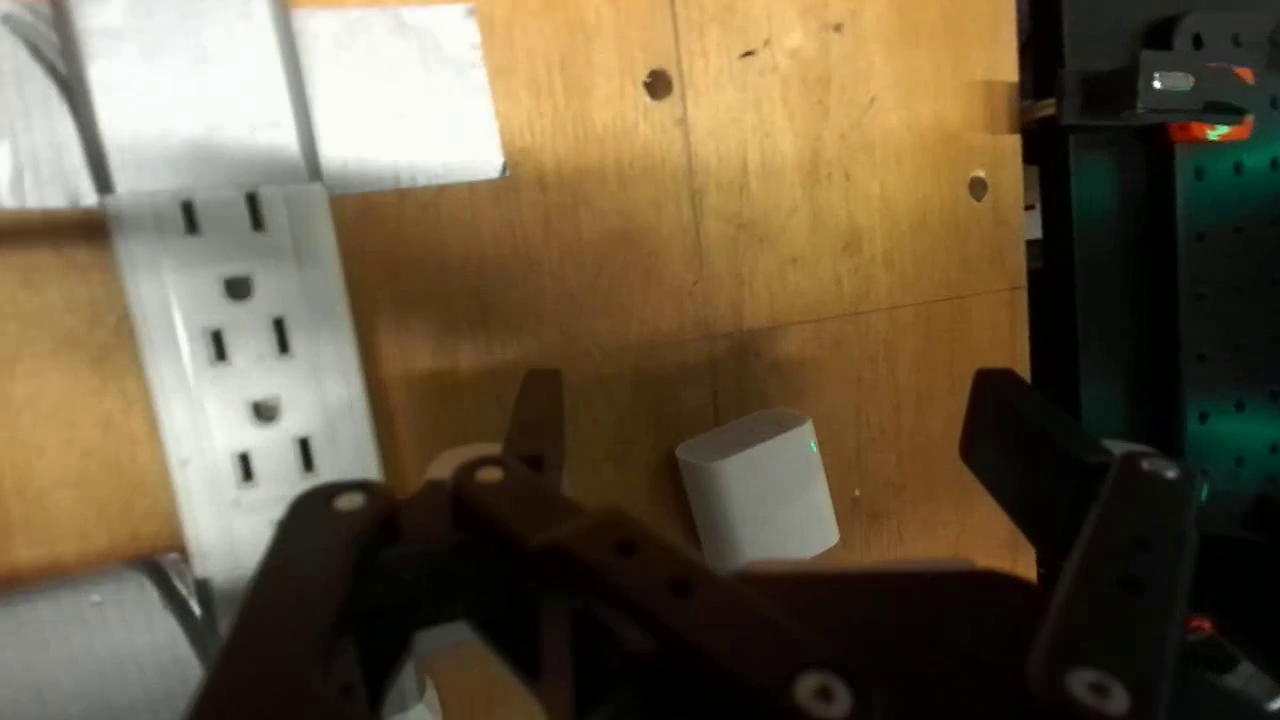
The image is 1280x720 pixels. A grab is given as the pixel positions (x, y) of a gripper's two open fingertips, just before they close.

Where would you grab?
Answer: [[701, 567], [784, 375]]

